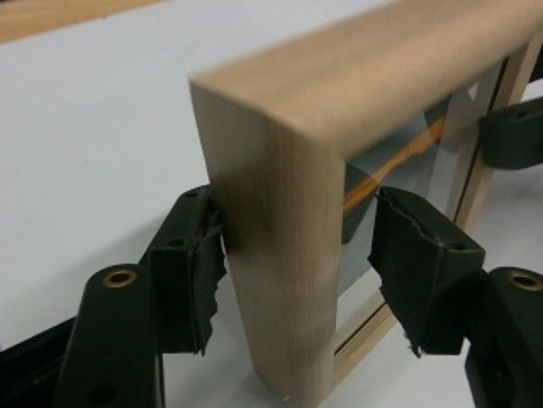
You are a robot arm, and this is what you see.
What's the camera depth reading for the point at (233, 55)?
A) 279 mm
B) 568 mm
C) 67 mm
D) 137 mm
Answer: A)
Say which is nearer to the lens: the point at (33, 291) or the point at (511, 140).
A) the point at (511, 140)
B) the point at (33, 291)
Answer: A)
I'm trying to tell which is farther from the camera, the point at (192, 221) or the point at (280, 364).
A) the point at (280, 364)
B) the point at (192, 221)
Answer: A)
